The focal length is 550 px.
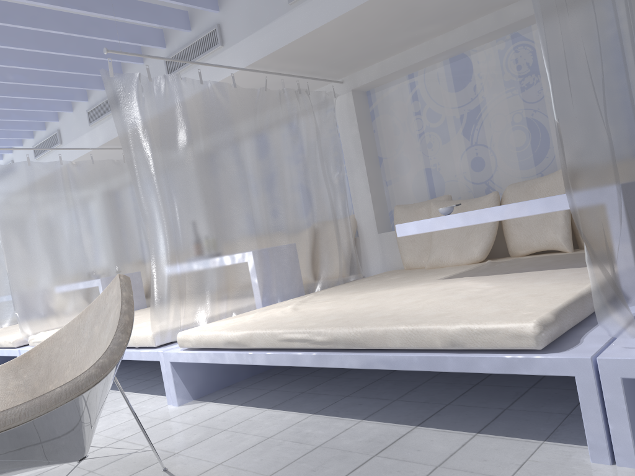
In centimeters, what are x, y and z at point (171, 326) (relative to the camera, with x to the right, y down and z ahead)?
(-81, 49, 306)

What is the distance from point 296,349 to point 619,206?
135 centimetres

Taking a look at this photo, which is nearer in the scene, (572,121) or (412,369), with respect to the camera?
(572,121)

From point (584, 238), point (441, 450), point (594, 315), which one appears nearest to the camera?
point (584, 238)

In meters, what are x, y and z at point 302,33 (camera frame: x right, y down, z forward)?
(-0.09, -1.26, 3.39)

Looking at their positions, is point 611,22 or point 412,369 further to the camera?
point 611,22

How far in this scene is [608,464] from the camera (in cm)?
151

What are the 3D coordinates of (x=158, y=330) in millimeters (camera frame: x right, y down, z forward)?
(-880, 509, 3042)

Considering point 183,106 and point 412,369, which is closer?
point 412,369

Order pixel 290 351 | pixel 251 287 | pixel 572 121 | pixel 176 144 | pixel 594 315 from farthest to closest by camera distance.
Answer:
pixel 251 287 → pixel 176 144 → pixel 290 351 → pixel 594 315 → pixel 572 121

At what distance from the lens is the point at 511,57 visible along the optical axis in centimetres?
375

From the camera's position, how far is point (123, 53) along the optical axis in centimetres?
306

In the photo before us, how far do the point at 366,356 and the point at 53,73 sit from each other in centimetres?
409

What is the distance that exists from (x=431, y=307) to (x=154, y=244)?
5.53 feet

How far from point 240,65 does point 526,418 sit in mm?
2909

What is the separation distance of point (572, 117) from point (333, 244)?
2.57 meters

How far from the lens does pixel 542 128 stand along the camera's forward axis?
12.0ft

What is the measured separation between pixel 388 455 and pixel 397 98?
10.4 feet

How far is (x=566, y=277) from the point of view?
2321 mm

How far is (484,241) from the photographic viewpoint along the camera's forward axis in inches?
140

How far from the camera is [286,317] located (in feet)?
8.78

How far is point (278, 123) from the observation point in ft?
12.7

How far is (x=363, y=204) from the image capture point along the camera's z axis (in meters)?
4.49
